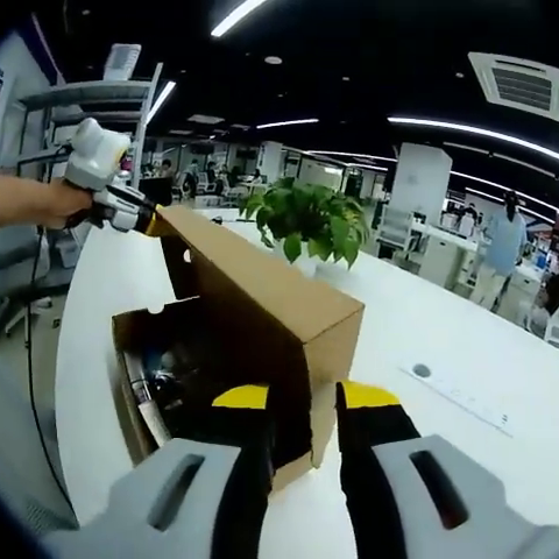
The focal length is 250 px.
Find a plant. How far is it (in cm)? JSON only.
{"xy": [310, 214], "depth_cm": 60.7}
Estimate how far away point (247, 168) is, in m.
6.05
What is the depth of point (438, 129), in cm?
361.5
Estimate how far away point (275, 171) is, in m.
6.03
